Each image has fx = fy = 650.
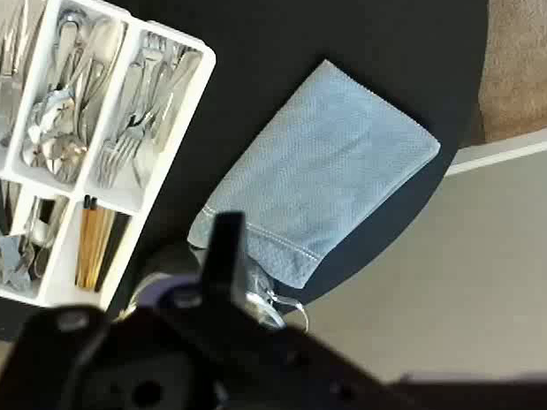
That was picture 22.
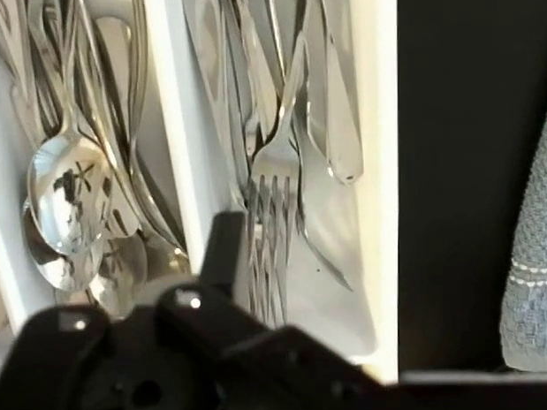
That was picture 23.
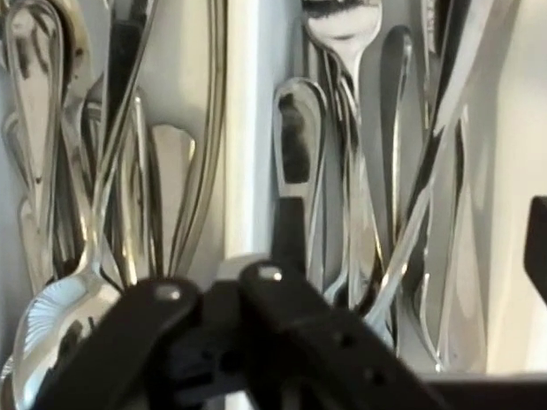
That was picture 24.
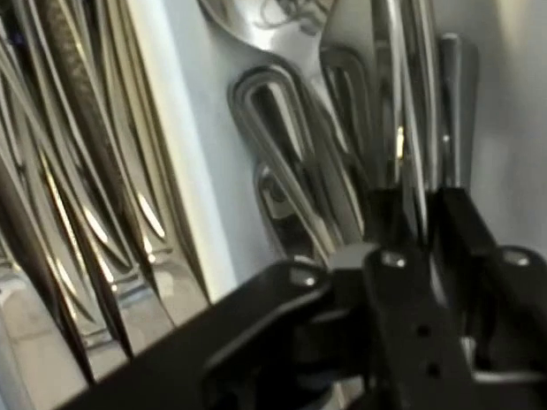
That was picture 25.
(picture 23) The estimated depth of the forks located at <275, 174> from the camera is 33.6 centimeters.
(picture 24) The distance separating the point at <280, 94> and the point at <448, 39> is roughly 5.7 centimeters.
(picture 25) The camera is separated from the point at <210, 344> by 10.3 centimeters.
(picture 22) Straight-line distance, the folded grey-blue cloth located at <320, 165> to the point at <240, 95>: 15.0 centimeters.
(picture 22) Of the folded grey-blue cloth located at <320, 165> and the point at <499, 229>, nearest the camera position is the folded grey-blue cloth located at <320, 165>.
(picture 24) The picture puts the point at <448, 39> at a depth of 20.3 centimeters.
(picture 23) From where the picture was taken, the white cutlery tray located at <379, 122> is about 29.4 centimeters away.
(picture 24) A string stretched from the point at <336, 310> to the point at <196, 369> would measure 3.0 centimeters.
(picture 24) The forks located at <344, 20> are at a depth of 20.2 centimeters.
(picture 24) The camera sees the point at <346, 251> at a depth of 23.1 centimeters.
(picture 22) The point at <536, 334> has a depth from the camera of 132.7 centimeters.
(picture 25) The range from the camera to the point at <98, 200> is 17.5 centimeters.
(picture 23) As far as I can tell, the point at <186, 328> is 10.9 centimeters from the camera.
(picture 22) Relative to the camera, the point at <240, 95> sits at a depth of 84.4 centimeters.
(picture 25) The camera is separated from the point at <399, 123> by 16.9 centimeters.
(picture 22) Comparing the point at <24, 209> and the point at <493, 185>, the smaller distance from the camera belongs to the point at <24, 209>.
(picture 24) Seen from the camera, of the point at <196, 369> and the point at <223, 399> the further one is the point at <223, 399>.
